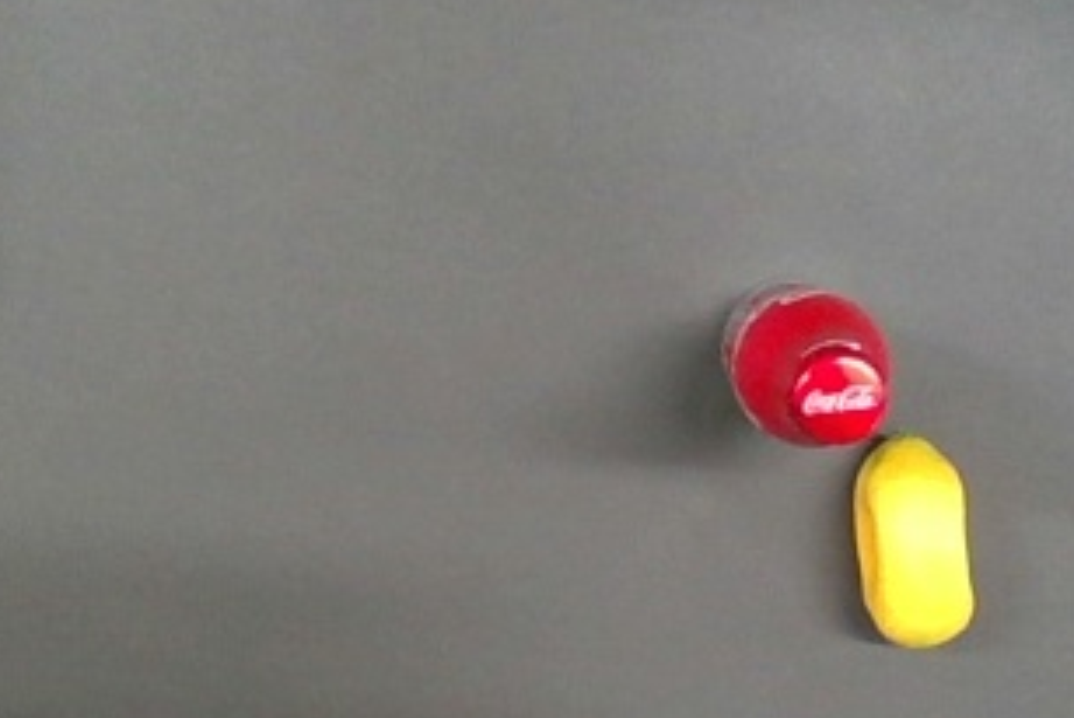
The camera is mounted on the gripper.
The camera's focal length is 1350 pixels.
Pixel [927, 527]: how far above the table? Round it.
about 5 cm
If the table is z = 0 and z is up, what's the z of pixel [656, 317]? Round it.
about 0 cm
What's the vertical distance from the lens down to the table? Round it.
about 56 cm
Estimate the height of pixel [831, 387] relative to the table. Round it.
about 18 cm
